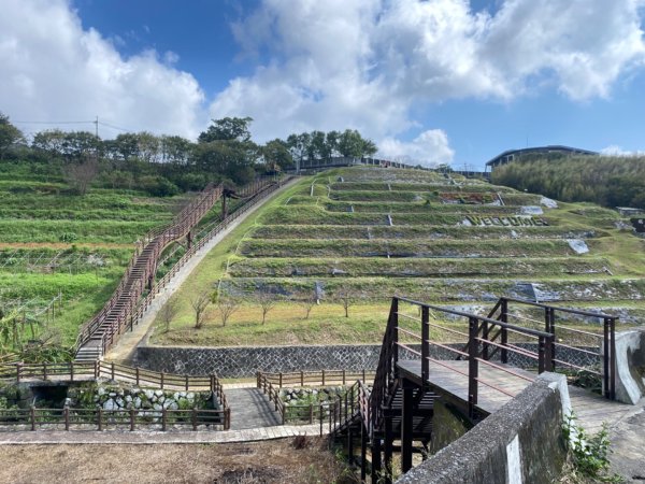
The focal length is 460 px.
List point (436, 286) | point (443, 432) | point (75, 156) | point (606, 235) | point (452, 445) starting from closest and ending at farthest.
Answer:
1. point (452, 445)
2. point (443, 432)
3. point (436, 286)
4. point (606, 235)
5. point (75, 156)

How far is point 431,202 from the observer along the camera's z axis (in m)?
46.2

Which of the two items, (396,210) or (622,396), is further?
(396,210)

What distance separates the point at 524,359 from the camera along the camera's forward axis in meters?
21.8

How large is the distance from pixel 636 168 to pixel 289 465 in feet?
260

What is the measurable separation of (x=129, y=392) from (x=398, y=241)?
76.9ft

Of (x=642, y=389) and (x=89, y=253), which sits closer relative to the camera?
(x=642, y=389)

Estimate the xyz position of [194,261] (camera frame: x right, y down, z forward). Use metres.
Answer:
(-9.02, 1.40, 32.16)

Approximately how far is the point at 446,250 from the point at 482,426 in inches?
1282

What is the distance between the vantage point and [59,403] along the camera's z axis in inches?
649

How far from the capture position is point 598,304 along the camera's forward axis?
1041 inches

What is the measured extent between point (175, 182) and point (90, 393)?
144 ft

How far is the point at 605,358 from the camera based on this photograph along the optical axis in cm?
598

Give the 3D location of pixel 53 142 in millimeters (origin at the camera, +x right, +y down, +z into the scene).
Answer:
(-36335, -13417, 61812)

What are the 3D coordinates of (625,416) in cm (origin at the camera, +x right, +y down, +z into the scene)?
(344, 199, 521)

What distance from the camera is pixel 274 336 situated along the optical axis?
21.2 meters

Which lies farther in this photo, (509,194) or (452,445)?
(509,194)

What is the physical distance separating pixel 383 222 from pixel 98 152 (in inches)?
1674

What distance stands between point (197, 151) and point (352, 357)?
4662 cm

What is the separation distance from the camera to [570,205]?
52.1m

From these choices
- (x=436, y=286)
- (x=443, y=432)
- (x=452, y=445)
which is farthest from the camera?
(x=436, y=286)

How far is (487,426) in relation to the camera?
3039 mm

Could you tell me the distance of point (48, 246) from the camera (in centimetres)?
3541
